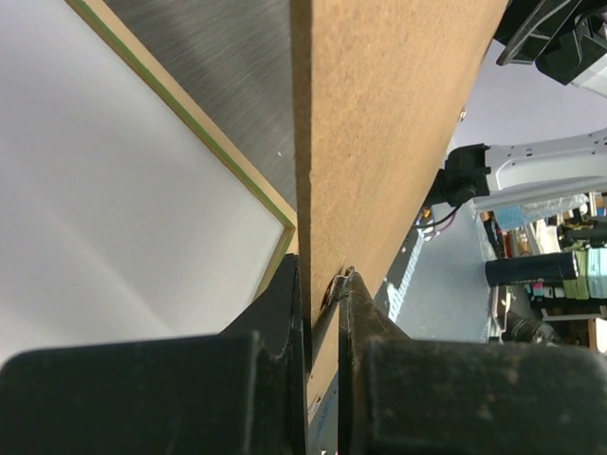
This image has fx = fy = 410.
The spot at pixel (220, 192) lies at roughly 41.6cm from the camera.
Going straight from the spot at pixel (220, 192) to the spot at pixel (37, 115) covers 16.1cm.
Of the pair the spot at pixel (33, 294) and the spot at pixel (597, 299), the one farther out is the spot at pixel (597, 299).
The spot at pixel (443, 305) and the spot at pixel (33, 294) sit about 68.4cm from each other.
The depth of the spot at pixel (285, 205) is 46.6cm.
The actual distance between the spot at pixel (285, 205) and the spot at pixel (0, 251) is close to 26.1cm.
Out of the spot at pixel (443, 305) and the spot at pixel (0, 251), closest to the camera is the spot at pixel (0, 251).
